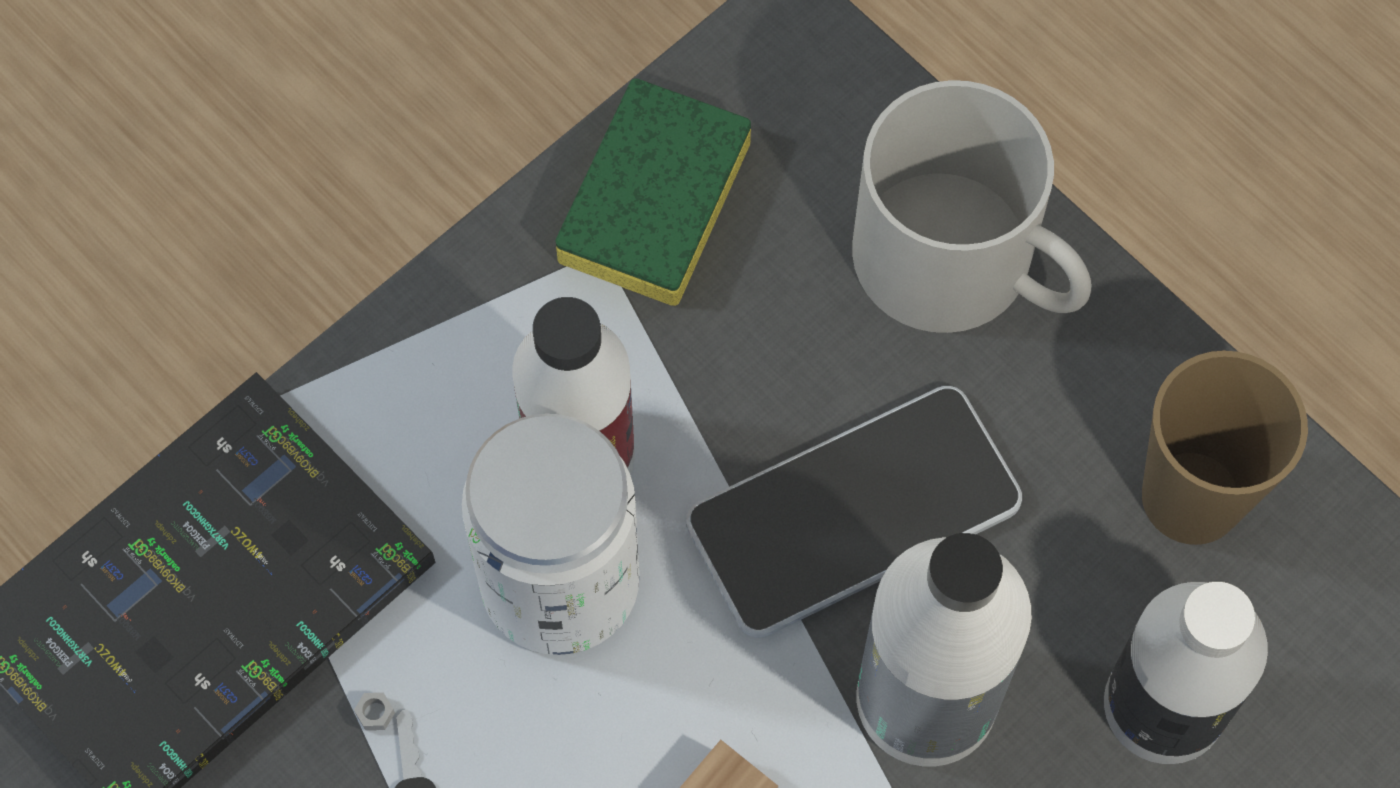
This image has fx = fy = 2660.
what depth is the spot at (534, 123) at
(Unit: m)
2.10 m.
what depth is the phone located at (851, 510) at
(Unit: m)
1.29 m.
what depth is the mug located at (963, 195) at
(Unit: m)
1.36 m.
what depth is the cup located at (1219, 443) at
(Unit: m)
1.29 m.
